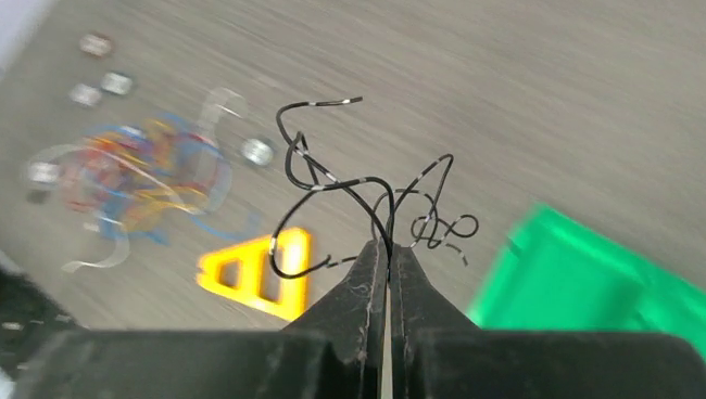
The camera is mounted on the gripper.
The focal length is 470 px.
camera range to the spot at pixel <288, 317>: 505 mm
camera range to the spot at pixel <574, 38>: 495 mm
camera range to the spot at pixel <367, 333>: 79 mm
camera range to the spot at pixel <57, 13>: 764 mm
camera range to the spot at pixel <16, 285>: 644 mm
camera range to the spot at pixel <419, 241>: 495 mm
